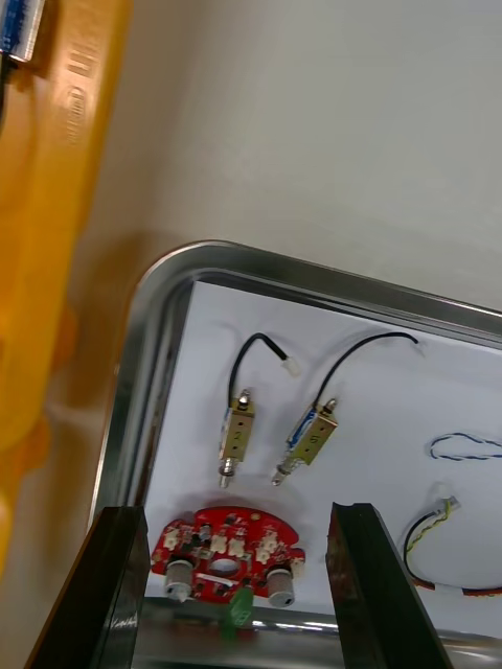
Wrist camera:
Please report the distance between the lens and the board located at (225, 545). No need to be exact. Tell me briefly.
The board located at (225, 545) is at a depth of 24 centimeters.
